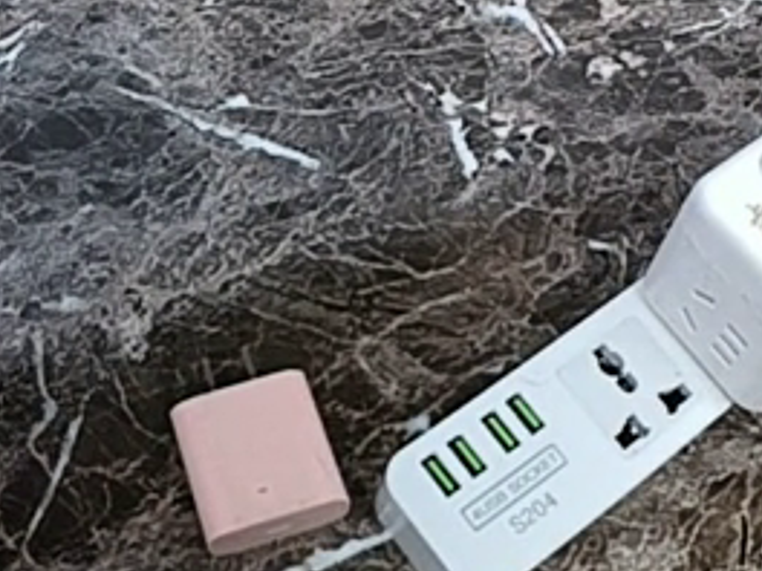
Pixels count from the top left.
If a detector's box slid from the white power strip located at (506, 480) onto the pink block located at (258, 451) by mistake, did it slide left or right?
left
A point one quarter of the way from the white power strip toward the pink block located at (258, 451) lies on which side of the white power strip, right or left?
left
